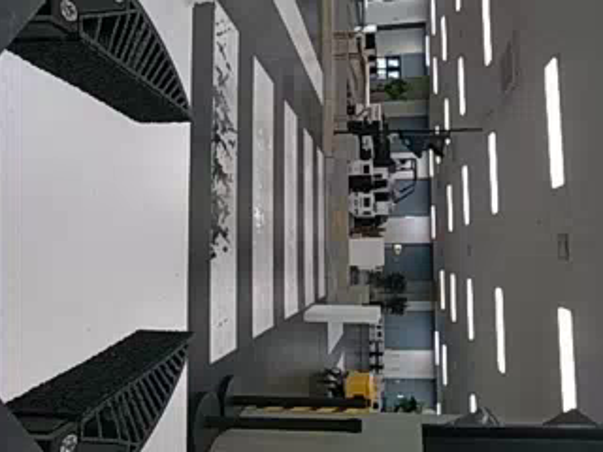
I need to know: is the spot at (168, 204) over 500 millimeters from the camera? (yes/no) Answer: Yes
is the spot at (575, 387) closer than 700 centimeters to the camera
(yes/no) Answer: Yes
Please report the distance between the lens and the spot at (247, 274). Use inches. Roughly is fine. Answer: Approximately 123 inches
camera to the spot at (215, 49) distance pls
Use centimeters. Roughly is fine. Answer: Approximately 263 centimeters
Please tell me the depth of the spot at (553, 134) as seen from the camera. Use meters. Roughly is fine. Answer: Approximately 3.78 meters
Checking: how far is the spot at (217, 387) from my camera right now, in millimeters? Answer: Approximately 2536 millimeters
